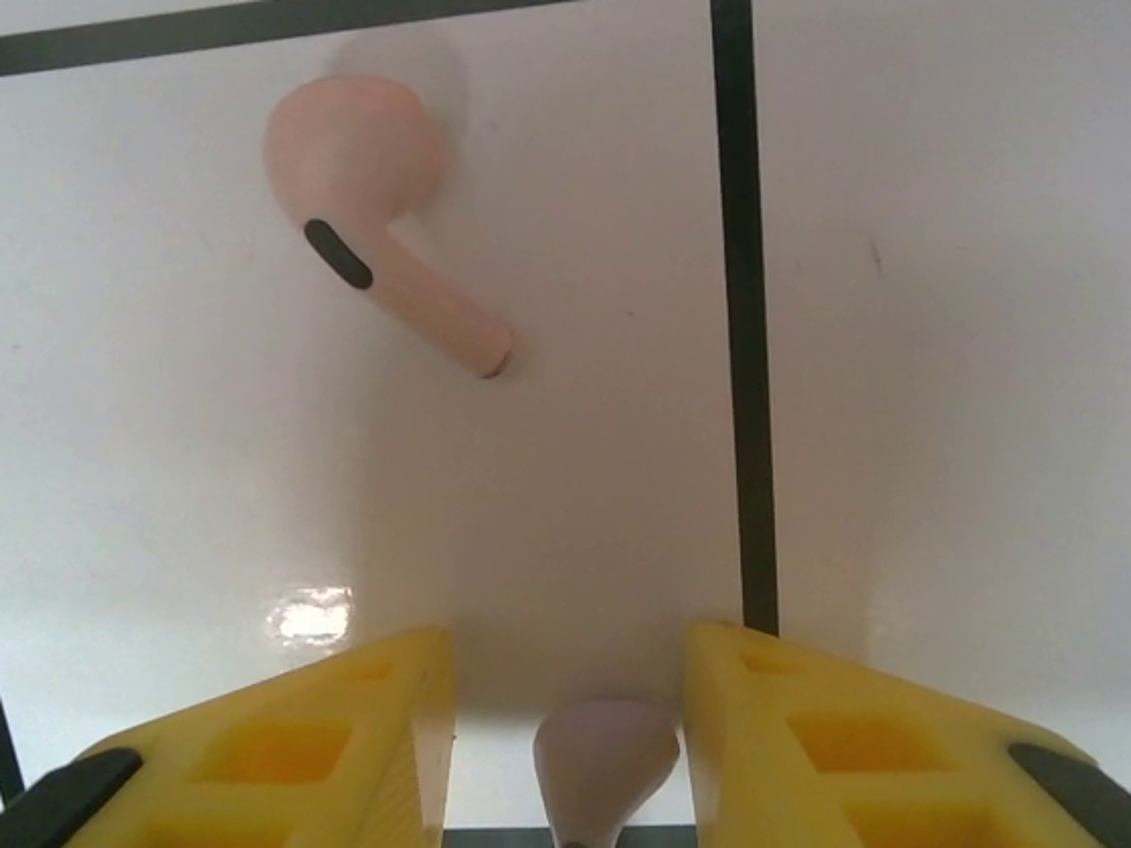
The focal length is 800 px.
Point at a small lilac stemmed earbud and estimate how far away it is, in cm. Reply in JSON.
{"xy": [605, 757], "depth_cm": 8.9}
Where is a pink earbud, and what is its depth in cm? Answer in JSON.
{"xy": [359, 160], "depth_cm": 7.6}
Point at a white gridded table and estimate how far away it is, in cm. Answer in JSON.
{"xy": [958, 282], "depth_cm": 8.1}
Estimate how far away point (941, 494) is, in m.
0.086
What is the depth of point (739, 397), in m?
0.086
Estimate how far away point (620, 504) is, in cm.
9.0
